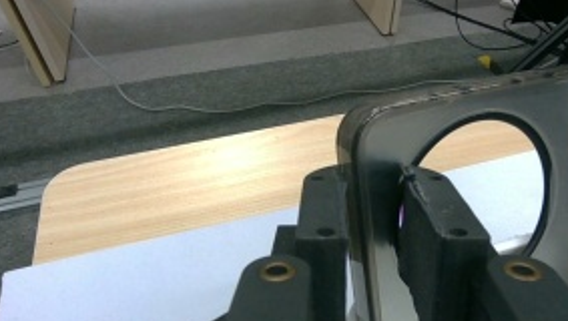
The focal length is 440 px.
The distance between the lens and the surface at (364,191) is 9.1 centimeters.
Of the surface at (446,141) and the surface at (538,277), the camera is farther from the surface at (446,141).
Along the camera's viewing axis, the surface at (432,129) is 9.1 centimeters out.
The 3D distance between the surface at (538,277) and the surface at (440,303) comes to 1.7 centimeters.
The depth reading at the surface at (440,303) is 7.4 centimeters.
